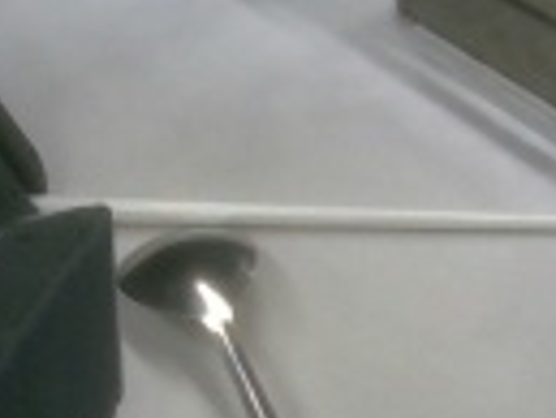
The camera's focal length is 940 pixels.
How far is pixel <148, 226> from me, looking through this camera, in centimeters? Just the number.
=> 27.3
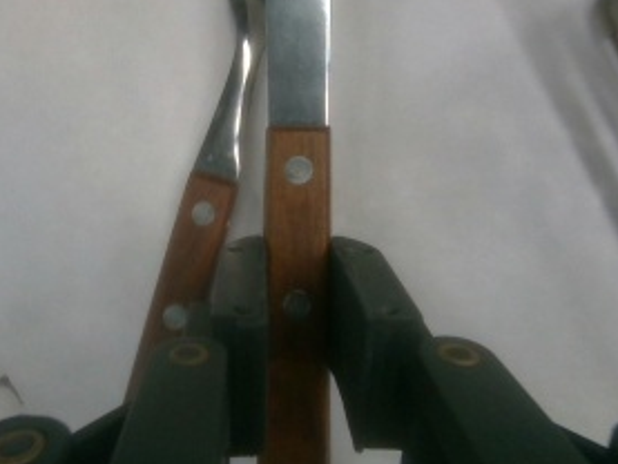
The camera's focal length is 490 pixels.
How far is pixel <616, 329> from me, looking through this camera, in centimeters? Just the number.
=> 14.7
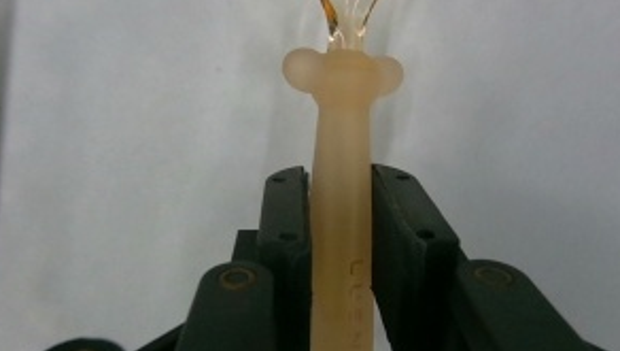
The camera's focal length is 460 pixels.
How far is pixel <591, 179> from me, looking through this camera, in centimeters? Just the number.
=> 11.8
